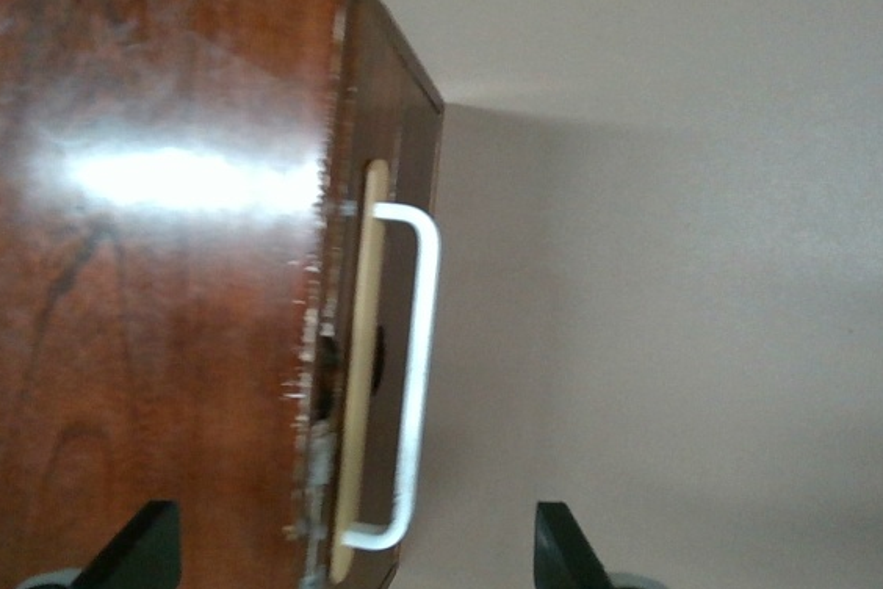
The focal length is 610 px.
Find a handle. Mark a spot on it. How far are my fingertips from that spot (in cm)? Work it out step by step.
Where the fingertips would meet: pixel (356, 534), depth ~ 16.4 cm
Handle: pixel (364, 536), depth ~ 28.1 cm
Ahead = object depth - fingertip depth = 28.1 - 16.4 = 11.7 cm
Right of the fingertips ~ -0.4 cm
Down from the fingertips ~ 4.5 cm
Total distance = sqrt(ahead**2 + right**2 + down**2) = sqrt(11.7**2 + (-0.4)**2 + 4.5**2) = 12.5 cm
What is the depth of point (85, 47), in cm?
26.3
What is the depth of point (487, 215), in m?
0.429
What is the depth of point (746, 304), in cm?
38.6
